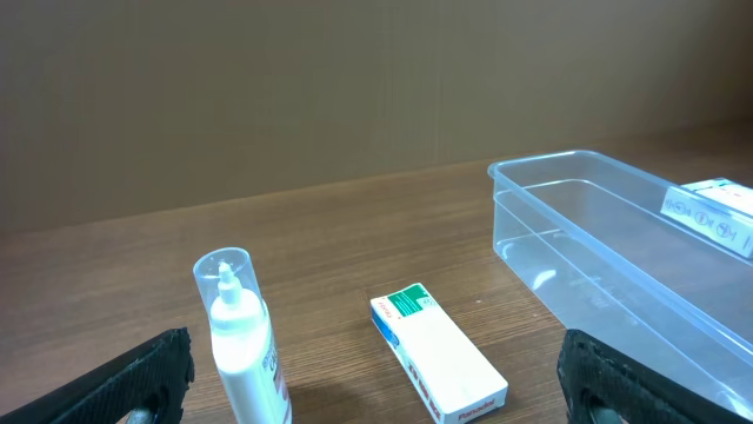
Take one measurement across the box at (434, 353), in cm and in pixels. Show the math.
Real span ≈ 5.2 cm
Opposite edges: (406, 371), (465, 335)
Apparent span = √((465 − 406)² + (371 − 335)²) = 69 px
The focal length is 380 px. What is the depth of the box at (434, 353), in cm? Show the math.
Depth = focal length × real span ÷ apparent span = 380 × 5.2 ÷ 69 = 28.6 cm
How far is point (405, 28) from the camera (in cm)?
55.5
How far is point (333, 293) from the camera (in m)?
0.393
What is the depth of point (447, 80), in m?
0.608
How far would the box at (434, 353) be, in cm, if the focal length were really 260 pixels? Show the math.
Depth = focal length × real span ÷ apparent span = 260 × 5.2 ÷ 69 = 19.6 cm
